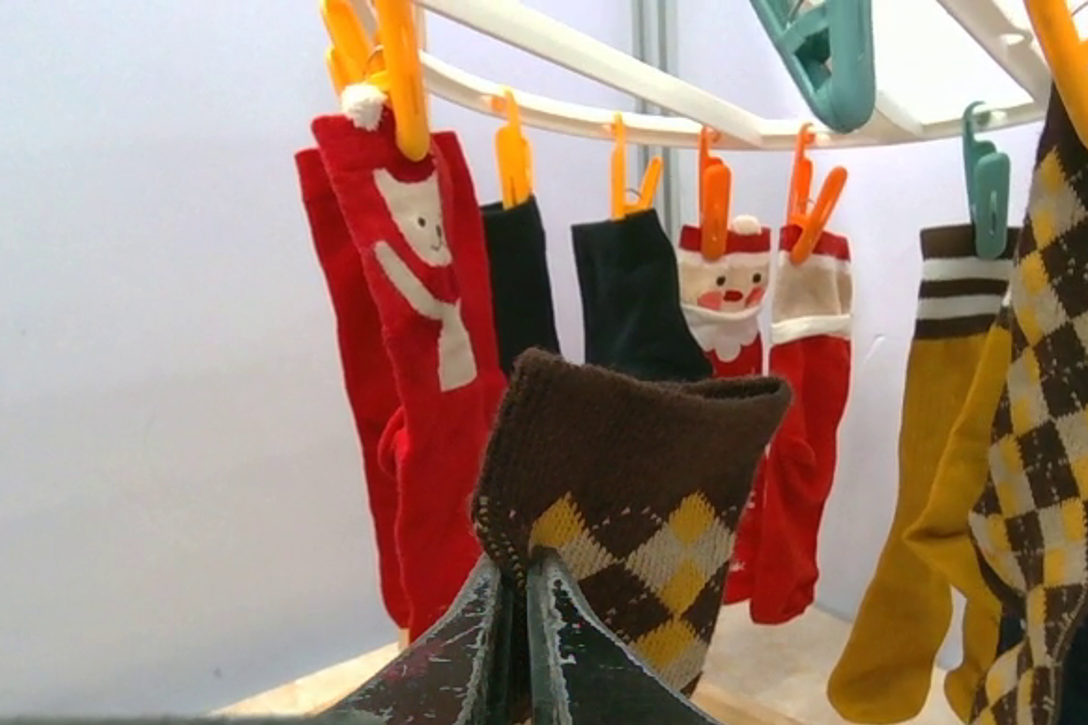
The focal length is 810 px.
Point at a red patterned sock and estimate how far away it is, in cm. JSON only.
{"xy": [808, 355], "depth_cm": 49.3}
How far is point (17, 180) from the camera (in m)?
0.560
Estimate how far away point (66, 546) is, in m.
0.640
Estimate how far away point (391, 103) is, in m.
0.261
